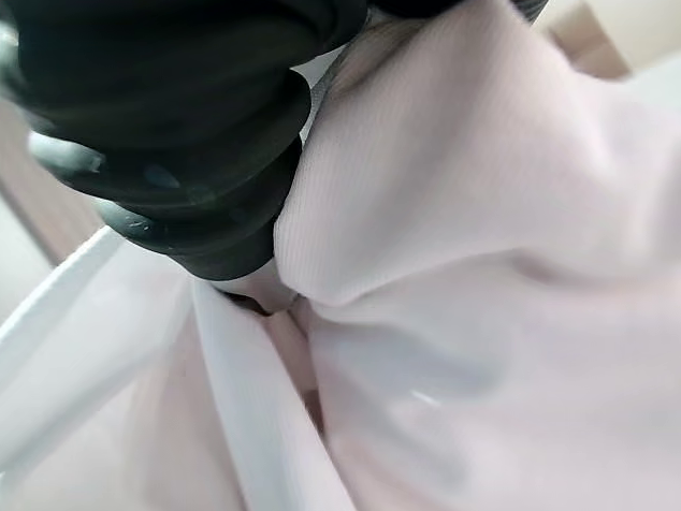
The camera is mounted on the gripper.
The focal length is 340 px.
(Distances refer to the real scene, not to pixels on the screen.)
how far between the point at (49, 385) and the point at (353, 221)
about 136 mm

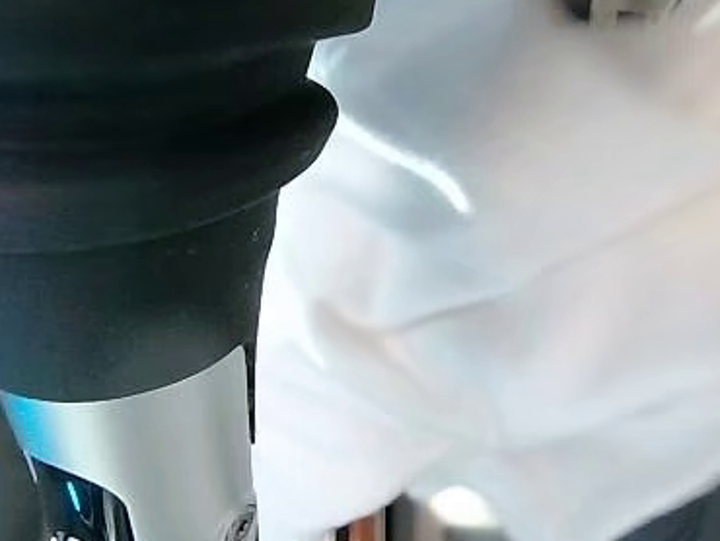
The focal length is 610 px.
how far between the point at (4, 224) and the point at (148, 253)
about 14 mm

